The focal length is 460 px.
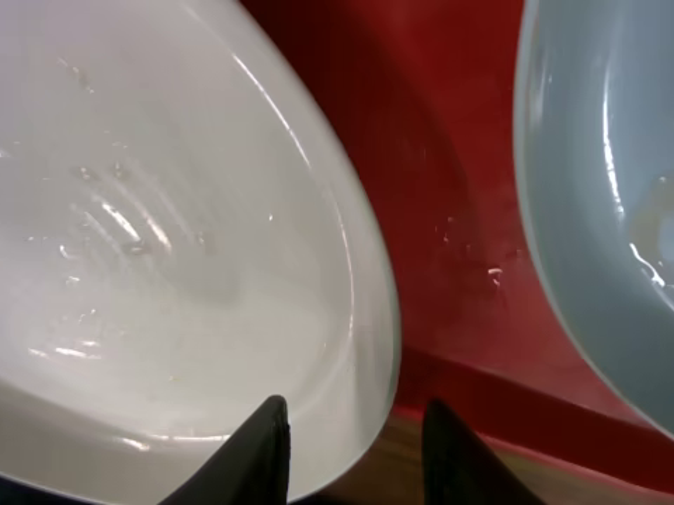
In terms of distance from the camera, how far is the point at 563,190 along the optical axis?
0.255 feet

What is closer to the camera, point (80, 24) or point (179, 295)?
point (80, 24)

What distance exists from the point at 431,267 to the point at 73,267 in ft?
0.34

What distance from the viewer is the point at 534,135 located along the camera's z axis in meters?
0.07

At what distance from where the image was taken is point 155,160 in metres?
0.11

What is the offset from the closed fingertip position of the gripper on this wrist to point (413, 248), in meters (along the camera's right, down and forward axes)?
(0.014, -0.035, 0.009)

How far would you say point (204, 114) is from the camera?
0.10 meters

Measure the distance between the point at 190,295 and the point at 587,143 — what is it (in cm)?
10.4

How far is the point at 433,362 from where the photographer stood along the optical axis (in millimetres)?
132

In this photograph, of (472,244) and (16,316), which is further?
(16,316)

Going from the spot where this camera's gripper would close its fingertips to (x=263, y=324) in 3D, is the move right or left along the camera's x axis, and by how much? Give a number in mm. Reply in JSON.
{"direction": "left", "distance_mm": 24}

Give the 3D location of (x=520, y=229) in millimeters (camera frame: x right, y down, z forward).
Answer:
(38, -5, 94)

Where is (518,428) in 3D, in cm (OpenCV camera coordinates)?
(5.3, 5.2, 13.1)

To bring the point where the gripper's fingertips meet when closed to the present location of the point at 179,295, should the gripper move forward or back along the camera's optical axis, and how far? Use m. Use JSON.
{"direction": "forward", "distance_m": 0.035}

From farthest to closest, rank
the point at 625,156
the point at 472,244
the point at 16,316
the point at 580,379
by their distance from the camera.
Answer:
1. the point at 16,316
2. the point at 580,379
3. the point at 472,244
4. the point at 625,156

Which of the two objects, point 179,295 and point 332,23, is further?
point 179,295

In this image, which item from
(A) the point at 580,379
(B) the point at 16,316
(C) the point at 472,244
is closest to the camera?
(C) the point at 472,244

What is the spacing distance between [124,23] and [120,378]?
0.365ft

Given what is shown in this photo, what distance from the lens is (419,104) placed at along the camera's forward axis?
0.08 meters

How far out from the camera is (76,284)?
139 millimetres

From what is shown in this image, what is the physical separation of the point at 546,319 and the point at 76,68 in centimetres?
12.0

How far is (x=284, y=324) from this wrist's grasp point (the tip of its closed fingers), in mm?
39

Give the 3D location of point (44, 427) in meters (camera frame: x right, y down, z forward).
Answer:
(-0.103, 0.062, 0.164)

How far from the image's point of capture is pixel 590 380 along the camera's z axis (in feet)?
0.39

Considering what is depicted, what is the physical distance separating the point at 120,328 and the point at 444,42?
124 millimetres

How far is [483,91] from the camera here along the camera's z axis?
0.08 metres
